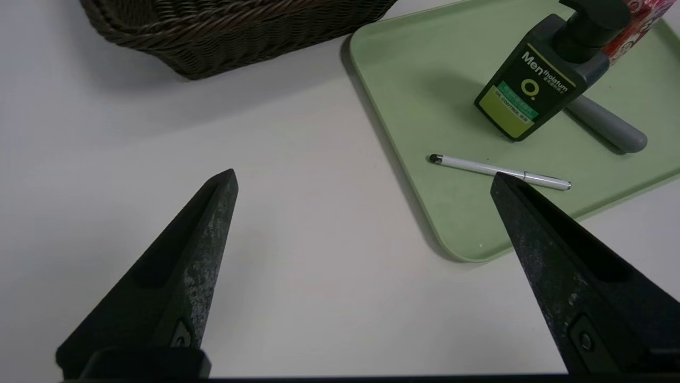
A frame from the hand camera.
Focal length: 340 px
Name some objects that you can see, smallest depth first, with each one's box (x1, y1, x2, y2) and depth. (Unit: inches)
- brown wicker basket: [80, 0, 396, 79]; 9.9 in
- black pump bottle: [474, 0, 631, 141]; 10.1 in
- white stylus pen: [429, 154, 572, 190]; 12.9 in
- gray handle: [566, 95, 648, 153]; 13.3 in
- green tray: [350, 0, 680, 262]; 14.4 in

